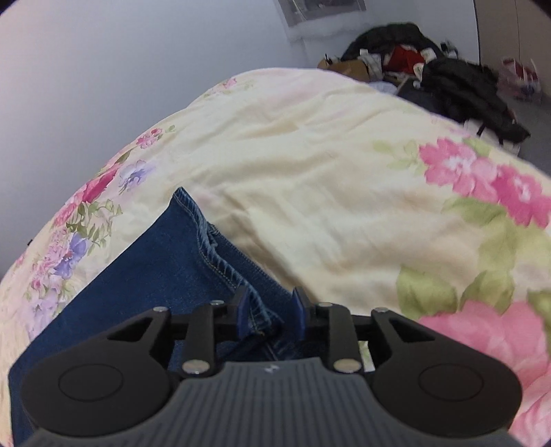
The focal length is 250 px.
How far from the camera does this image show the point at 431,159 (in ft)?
0.650

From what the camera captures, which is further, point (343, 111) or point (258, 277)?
point (343, 111)

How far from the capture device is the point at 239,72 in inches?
59.75

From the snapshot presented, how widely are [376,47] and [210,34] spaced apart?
1153 mm

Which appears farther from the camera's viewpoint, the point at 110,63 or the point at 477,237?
the point at 110,63

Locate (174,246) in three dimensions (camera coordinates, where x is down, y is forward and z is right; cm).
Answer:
(1.5, 24.0, -9.5)

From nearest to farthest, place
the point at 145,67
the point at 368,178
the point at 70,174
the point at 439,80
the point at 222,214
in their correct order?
the point at 368,178 < the point at 222,214 < the point at 439,80 < the point at 145,67 < the point at 70,174

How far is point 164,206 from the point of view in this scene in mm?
324

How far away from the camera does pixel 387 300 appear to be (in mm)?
163

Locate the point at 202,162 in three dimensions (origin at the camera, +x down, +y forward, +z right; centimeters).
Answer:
(-9.7, 34.9, -9.9)

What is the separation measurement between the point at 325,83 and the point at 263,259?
330 millimetres

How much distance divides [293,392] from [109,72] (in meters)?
1.804

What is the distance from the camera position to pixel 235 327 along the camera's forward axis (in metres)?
0.089

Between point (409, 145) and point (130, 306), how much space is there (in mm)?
320

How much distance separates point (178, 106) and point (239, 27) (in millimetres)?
692

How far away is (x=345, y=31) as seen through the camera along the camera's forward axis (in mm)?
1578

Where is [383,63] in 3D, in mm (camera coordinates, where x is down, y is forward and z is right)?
(-1192, 1421, 792)

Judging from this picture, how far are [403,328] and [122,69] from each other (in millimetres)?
1792

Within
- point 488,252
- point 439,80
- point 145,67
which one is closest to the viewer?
point 488,252

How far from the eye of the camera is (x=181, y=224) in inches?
9.62

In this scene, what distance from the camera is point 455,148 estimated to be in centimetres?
19.3

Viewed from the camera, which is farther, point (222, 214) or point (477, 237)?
point (222, 214)

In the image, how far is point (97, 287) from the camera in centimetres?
25.3
